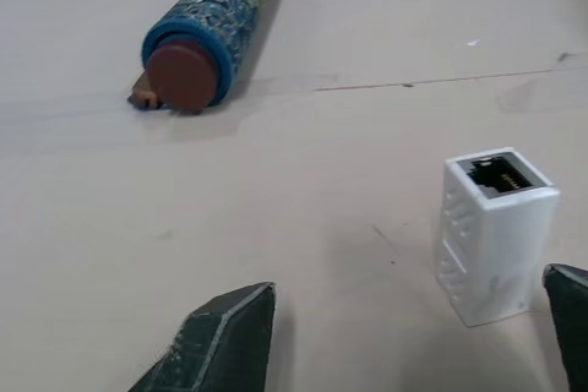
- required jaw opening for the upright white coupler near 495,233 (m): 0.023
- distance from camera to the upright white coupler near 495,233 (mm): 96
